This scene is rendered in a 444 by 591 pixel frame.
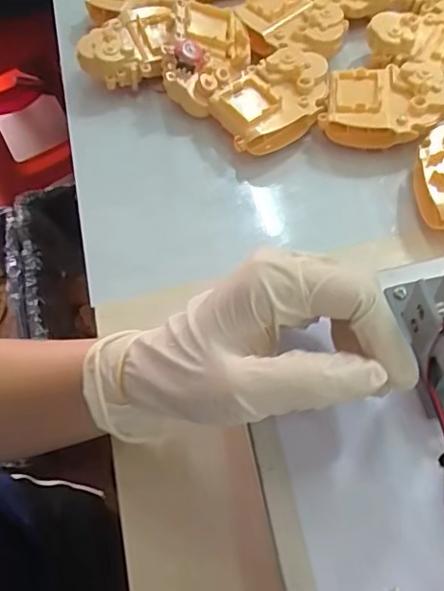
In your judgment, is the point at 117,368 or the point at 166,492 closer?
the point at 117,368

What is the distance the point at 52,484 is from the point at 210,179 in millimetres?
314

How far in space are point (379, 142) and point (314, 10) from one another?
142 millimetres

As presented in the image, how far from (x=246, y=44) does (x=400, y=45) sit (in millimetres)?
128

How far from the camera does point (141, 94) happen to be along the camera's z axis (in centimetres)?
48.1

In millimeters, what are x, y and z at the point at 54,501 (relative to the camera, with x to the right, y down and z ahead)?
(-148, 182, 482)

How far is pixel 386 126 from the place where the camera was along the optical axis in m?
0.413

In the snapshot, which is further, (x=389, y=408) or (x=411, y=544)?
(x=389, y=408)

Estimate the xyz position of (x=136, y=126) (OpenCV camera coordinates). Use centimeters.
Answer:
(-7.2, -14.4, 46.3)

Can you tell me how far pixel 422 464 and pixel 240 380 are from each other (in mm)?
104

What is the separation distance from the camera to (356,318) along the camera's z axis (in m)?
0.207

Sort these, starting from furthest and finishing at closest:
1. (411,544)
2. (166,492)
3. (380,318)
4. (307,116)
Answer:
(307,116) → (166,492) → (411,544) → (380,318)

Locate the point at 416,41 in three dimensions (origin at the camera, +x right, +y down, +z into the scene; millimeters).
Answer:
(162, -211, 449)

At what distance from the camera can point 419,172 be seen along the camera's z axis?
1.296 feet

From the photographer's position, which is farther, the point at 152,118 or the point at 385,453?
the point at 152,118

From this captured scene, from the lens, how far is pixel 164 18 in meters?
0.489

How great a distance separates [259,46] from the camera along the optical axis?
19.42 inches

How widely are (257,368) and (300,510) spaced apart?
3.14 inches

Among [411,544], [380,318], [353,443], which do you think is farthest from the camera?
[353,443]

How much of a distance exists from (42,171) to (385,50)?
3.164 feet

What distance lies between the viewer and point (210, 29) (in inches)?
18.46

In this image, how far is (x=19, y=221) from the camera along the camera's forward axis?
42.03 inches

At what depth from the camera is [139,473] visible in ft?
1.076
